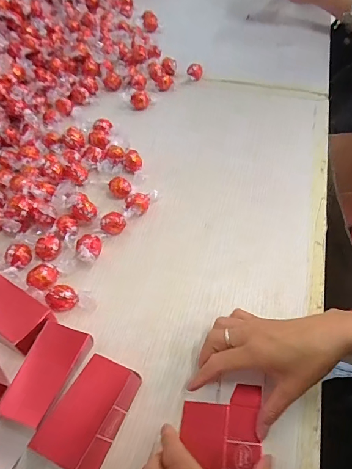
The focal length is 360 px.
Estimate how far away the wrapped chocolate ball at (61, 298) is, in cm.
40.1
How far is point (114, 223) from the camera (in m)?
0.457
